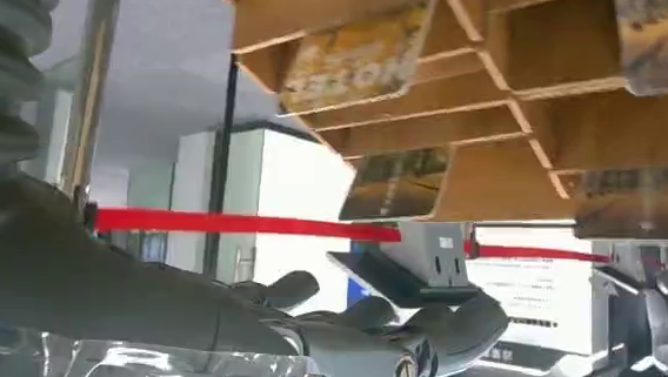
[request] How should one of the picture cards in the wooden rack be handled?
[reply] Hold it gently by the edges, without bending it.
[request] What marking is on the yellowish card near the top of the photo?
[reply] Large, pale printed letters.
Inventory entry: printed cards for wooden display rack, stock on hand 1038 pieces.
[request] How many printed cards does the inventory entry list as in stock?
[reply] The entry lists 1038 pieces in stock.
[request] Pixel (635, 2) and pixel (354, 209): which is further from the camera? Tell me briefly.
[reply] Of the pair pixel (635, 2) and pixel (354, 209), the one farther out is pixel (354, 209).
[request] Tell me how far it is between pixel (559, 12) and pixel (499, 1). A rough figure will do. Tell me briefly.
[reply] The 3D distance between pixel (559, 12) and pixel (499, 1) comes to 1 inch.
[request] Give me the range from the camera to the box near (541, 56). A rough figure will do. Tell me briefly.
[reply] The box near (541, 56) lies at roughly 7 inches from the camera.
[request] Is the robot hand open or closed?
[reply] The robot hand looks open, with no object visibly held in its fingers.
